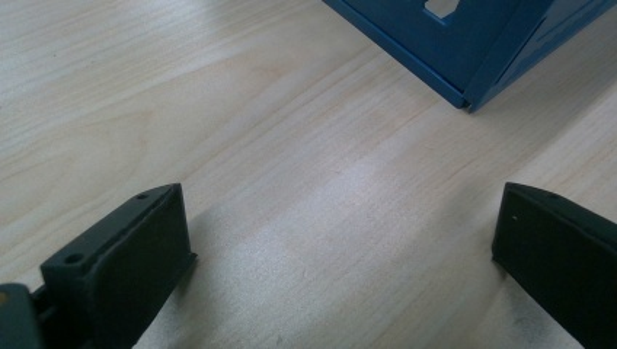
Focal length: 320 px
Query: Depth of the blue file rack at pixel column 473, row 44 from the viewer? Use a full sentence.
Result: The camera sees the blue file rack at pixel column 473, row 44 at a depth of 102 mm.
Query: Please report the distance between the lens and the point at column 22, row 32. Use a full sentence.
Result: The point at column 22, row 32 sits 142 mm from the camera.
